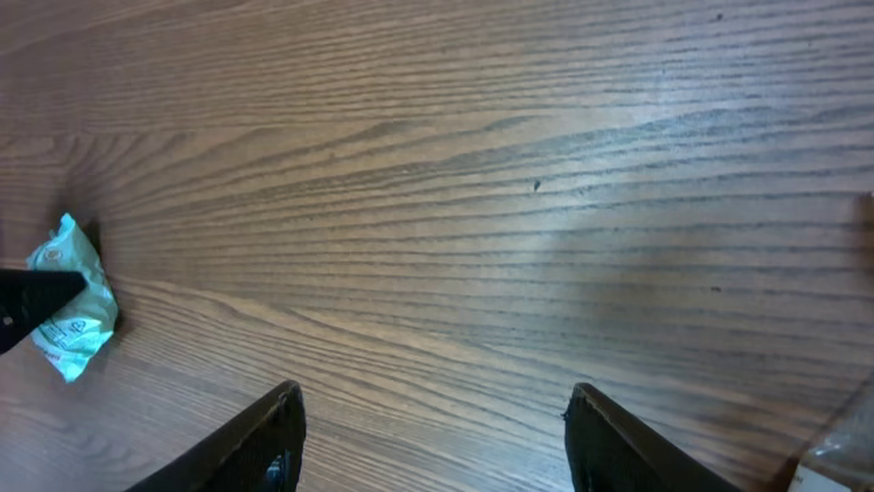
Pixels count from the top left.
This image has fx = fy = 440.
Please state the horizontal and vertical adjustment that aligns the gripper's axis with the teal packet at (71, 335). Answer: left: 0.300 metres, down: 0.148 metres
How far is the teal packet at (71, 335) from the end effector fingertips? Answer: 0.402 metres
